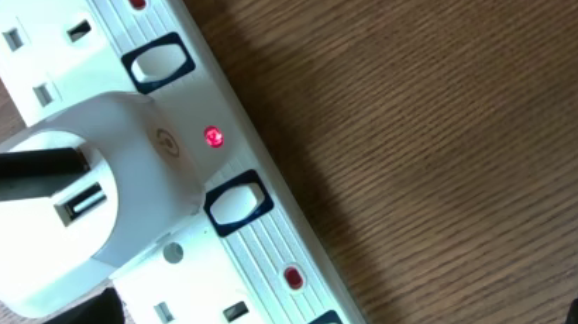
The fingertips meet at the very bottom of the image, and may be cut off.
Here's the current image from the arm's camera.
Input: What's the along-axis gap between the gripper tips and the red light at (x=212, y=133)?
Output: 6.9 cm or so.
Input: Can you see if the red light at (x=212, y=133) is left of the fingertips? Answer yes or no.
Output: yes
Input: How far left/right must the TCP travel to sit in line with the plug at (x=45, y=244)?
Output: Looks like 8.0 cm left.
